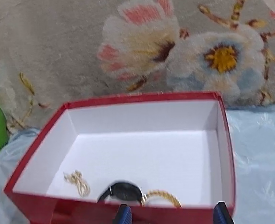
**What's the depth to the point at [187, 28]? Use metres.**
0.422 metres

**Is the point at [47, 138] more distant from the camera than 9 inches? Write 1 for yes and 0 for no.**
1

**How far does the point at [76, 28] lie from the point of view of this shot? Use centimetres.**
45.1 centimetres

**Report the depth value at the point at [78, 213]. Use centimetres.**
26.3 centimetres

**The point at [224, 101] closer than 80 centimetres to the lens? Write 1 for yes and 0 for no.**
1

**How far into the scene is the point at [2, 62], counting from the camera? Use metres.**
0.525 metres

